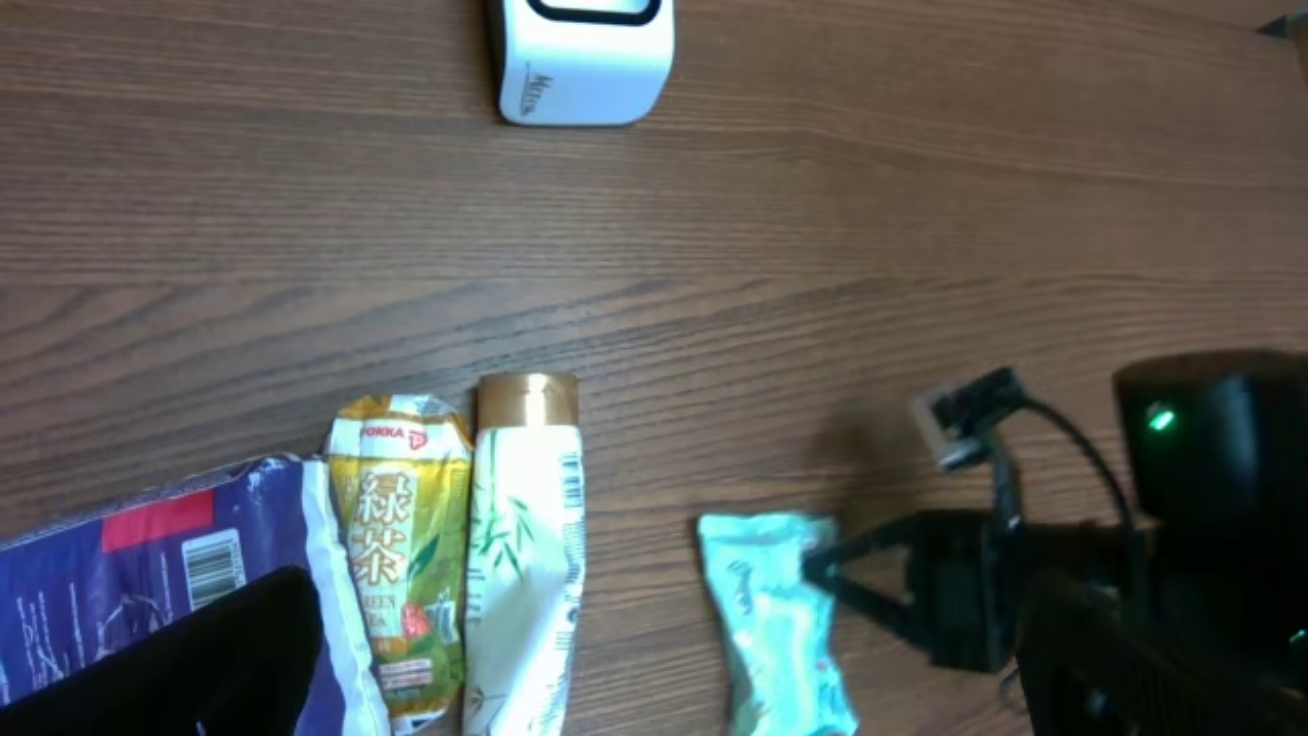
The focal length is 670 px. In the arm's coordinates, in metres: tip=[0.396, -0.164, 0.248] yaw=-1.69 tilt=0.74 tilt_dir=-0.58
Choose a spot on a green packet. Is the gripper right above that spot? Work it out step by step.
Green packet: at (787, 685)
Going straight down, the gripper lands at: (465, 529)
Gap right in the picture ≈ 0.169 m
Gap up in the picture ≈ -0.083 m
Picture right, in the arm's axes = (cos(yaw), sin(yaw)) = (cos(-1.69), sin(-1.69)) = (-0.119, -0.993)
Picture up, in the arm's axes = (-sin(yaw), cos(yaw)) = (0.993, -0.119)
Move = gap right × picture right + gap up × picture up = 0.169 × (-0.119, -0.993) + (-0.083) × (0.993, -0.119) = (-0.103, -0.158) m
Goal = tip + move = (0.396, -0.164) + (-0.103, -0.158) = (0.293, -0.322) m
Length of the move = √((-0.103)² + (-0.158)²) = 0.189 m
Lined up (within 0.02 m)? 0.189 ≥ 0.02, so no
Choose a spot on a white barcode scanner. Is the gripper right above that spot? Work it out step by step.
White barcode scanner: at (583, 52)
Going straight down, the gripper lands at: (465, 529)
Gap right in the picture ≈ 0.038 m
Gap up in the picture ≈ 0.232 m
Picture right, in the arm's axes = (cos(yaw), sin(yaw)) = (cos(-1.69), sin(-1.69)) = (-0.119, -0.993)
Picture up, in the arm's axes = (-sin(yaw), cos(yaw)) = (0.993, -0.119)
Move = gap right × picture right + gap up × picture up = 0.038 × (-0.119, -0.993) + 0.232 × (0.993, -0.119) = (0.226, -0.065) m
Goal = tip + move = (0.396, -0.164) + (0.226, -0.065) = (0.622, -0.229) m
Length of the move = √(0.226² + (-0.065)²) = 0.235 m
Lined up (within 0.02 m)? 0.235 ≥ 0.02, so no
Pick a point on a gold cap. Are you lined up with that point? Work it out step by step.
Gold cap: at (524, 399)
Going straight down, the gripper lands at: (465, 529)
Gap right in the picture ≈ 0.020 m
Gap up in the picture ≈ 0.059 m
Picture right, in the arm's axes = (cos(yaw), sin(yaw)) = (cos(-1.69), sin(-1.69)) = (-0.119, -0.993)
Picture up, in the arm's axes = (-sin(yaw), cos(yaw)) = (0.993, -0.119)
Move = gap right × picture right + gap up × picture up = 0.020 × (-0.119, -0.993) + 0.059 × (0.993, -0.119) = (0.056, -0.027) m
Goal = tip + move = (0.396, -0.164) + (0.056, -0.027) = (0.452, -0.191) m
Length of the move = √(0.056² + (-0.027)²) = 0.062 m
Lined up (within 0.02 m)? 0.062 ≥ 0.02, so no
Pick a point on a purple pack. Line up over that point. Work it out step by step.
Purple pack: at (115, 571)
Going straight down, the gripper lands at: (465, 529)
Gap right in the picture ≈ -0.118 m
Gap up in the picture ≈ -0.011 m
Picture right, in the arm's axes = (cos(yaw), sin(yaw)) = (cos(-1.69), sin(-1.69)) = (-0.119, -0.993)
Picture up, in the arm's axes = (-sin(yaw), cos(yaw)) = (0.993, -0.119)
Move = gap right × picture right + gap up × picture up = -0.118 × (-0.119, -0.993) + (-0.011) × (0.993, -0.119) = (0.003, 0.118) m
Goal = tip + move = (0.396, -0.164) + (0.003, 0.118) = (0.399, -0.046) m
Length of the move = √(0.003² + 0.118²) = 0.118 m
Already lined up (within 0.02 m)? 0.118 ≥ 0.02, so no
